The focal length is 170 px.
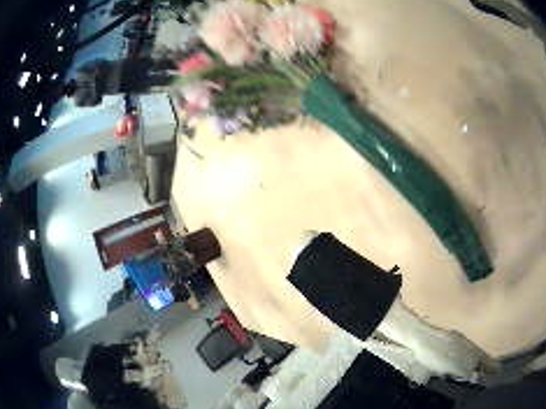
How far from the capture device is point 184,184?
640 millimetres

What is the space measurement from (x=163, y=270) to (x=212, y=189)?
277mm

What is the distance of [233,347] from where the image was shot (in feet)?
5.625

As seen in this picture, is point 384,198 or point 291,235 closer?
point 384,198

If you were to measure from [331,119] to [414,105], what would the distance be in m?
0.089

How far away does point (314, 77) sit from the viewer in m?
0.147

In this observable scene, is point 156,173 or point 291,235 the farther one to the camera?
point 156,173

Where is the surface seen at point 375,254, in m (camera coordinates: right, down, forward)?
(0.134, 0.064, 0.200)

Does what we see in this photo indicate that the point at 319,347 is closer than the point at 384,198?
No

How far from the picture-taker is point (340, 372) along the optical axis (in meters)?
0.224

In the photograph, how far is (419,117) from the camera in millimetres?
128

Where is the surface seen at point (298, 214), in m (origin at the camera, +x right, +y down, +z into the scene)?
(0.041, 0.016, 0.280)

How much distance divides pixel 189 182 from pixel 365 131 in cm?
59.0

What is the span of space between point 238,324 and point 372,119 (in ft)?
6.894

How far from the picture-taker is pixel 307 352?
43.5cm

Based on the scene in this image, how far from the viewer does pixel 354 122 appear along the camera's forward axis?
0.460ft

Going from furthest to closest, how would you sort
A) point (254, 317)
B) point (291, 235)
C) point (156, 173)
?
point (156, 173) → point (254, 317) → point (291, 235)

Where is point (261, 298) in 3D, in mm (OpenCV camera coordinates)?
(-39, 275, 472)

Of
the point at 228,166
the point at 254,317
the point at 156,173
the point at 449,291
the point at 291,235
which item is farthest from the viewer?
the point at 156,173

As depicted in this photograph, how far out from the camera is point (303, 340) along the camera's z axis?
39.1cm

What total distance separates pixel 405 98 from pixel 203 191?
1.719ft

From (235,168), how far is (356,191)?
253 millimetres

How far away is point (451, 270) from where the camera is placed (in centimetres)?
12.8
